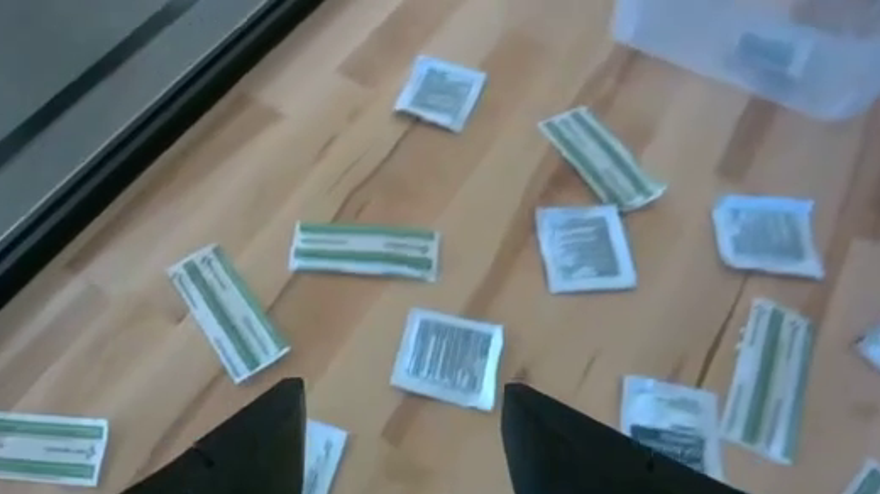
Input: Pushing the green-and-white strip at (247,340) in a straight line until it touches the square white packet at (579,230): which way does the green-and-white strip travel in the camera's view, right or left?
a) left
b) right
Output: b
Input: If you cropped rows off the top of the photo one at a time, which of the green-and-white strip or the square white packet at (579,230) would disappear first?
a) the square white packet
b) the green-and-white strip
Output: a
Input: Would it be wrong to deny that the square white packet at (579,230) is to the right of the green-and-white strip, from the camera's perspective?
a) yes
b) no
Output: a
